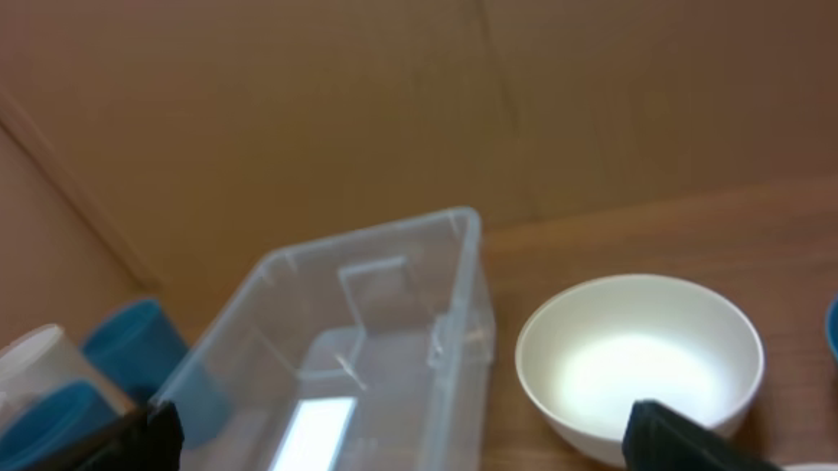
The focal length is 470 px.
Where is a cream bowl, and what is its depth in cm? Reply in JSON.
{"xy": [636, 337], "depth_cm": 41.4}
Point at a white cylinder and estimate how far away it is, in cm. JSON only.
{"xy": [41, 362], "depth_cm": 49.1}
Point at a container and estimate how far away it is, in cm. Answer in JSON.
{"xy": [345, 350], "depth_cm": 57.4}
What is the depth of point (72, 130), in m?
0.848
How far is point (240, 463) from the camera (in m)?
0.478
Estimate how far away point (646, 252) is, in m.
0.530
